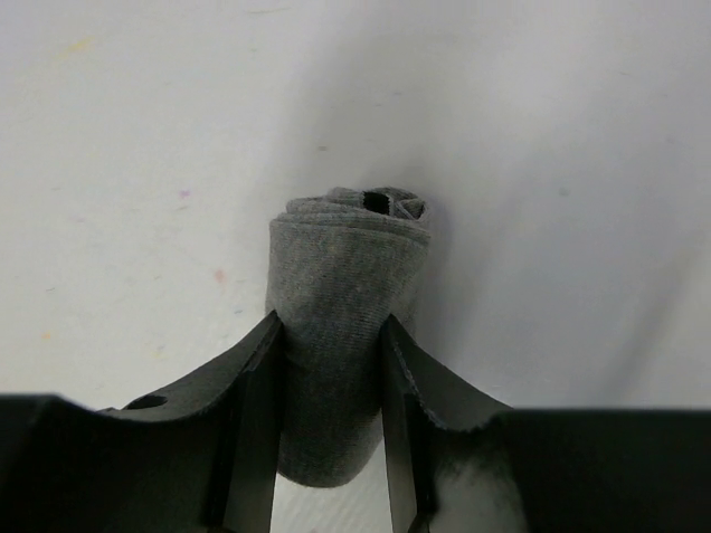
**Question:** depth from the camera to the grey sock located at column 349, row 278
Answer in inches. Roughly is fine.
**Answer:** Measured from the camera, the grey sock located at column 349, row 278 is 5 inches away.

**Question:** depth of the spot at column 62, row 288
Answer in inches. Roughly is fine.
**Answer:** Measured from the camera, the spot at column 62, row 288 is 8 inches away.

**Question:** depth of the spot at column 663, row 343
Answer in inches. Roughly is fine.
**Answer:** Measured from the camera, the spot at column 663, row 343 is 7 inches away.

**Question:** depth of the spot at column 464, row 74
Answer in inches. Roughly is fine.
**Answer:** Measured from the camera, the spot at column 464, row 74 is 7 inches away.

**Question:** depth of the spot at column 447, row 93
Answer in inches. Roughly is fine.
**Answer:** Measured from the camera, the spot at column 447, row 93 is 7 inches away.

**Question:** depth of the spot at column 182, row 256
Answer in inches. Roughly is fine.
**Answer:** Measured from the camera, the spot at column 182, row 256 is 8 inches away.

